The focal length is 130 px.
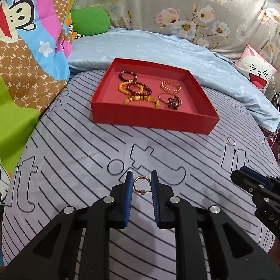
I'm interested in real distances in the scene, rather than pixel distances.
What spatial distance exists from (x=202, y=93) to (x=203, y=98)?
1.6 centimetres

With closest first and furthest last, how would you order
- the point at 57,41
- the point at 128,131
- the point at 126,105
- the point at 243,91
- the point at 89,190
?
the point at 89,190
the point at 126,105
the point at 128,131
the point at 57,41
the point at 243,91

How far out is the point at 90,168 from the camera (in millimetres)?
181

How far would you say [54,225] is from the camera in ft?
0.17

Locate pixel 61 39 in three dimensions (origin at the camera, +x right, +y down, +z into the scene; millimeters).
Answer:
(-326, -413, 357)

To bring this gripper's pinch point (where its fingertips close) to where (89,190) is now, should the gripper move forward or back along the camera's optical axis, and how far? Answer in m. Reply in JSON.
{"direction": "forward", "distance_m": 0.031}

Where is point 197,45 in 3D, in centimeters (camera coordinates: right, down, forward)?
(47.0, -78.0, 81.4)

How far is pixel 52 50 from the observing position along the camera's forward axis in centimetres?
28.3

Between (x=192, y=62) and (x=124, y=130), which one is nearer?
(x=124, y=130)

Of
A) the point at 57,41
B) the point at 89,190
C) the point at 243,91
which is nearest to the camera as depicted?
the point at 89,190

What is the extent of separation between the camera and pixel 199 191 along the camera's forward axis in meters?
0.18

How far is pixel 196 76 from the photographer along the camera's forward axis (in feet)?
1.27

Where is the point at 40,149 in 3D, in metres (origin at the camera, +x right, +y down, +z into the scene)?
(-0.171, 0.016, 0.180)

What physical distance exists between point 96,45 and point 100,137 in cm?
49.7

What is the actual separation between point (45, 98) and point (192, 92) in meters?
0.38

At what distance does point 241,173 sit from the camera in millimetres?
124

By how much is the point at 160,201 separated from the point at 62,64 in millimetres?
443

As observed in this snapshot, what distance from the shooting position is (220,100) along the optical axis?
0.38 metres

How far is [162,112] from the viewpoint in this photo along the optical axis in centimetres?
21.4

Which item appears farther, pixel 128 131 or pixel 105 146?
pixel 128 131

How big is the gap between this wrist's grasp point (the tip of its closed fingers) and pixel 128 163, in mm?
69

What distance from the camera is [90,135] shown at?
216 mm

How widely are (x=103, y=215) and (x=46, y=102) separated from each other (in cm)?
28.0

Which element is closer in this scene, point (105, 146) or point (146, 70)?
point (105, 146)

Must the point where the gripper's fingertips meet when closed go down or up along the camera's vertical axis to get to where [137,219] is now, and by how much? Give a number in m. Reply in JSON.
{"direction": "down", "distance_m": 0.067}

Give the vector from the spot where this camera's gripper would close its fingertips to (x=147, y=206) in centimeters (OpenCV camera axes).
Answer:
(0.8, 5.3, 3.1)

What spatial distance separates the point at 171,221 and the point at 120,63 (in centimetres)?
41.0
